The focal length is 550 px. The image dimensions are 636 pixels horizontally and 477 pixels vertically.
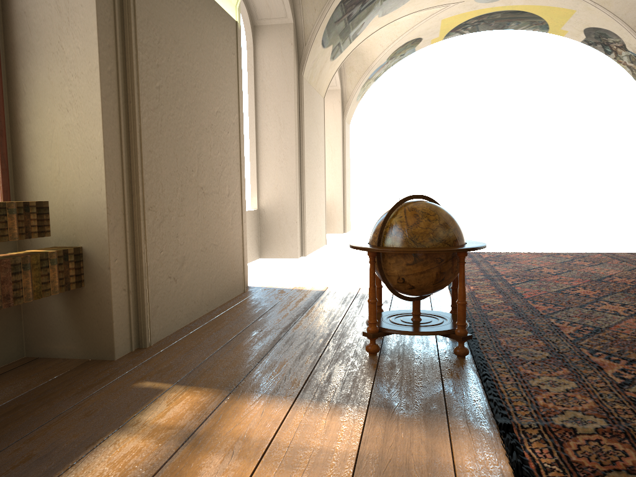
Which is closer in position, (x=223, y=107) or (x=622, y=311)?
(x=622, y=311)

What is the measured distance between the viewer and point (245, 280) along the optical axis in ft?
27.8

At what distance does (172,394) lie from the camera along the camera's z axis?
408 centimetres

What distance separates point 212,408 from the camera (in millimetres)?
3783

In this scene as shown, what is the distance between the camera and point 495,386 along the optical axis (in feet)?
13.3

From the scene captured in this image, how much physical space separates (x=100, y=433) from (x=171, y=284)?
2598mm

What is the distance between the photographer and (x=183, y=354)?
16.8 ft

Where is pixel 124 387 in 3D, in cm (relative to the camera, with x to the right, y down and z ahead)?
(-149, 106, 425)

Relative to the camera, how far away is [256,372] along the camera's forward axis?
4556 mm

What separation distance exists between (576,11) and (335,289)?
48.3 ft

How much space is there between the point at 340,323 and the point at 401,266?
65.0 inches

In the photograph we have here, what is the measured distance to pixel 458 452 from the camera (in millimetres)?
3095

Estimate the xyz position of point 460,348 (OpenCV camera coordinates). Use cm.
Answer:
(125, 87, 484)

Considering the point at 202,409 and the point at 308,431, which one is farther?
the point at 202,409

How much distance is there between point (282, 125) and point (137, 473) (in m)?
10.3

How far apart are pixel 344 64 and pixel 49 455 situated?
18.1m

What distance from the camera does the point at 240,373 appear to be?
14.9ft

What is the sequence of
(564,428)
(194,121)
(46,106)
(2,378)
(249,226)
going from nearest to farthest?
(564,428) → (2,378) → (46,106) → (194,121) → (249,226)

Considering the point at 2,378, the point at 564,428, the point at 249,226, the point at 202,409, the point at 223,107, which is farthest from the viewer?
the point at 249,226

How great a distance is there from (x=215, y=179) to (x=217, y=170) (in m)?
0.14

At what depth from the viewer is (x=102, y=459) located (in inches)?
121

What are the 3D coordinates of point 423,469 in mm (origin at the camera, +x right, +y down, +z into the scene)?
(559, 1164, 2908)

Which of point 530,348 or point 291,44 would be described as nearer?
point 530,348
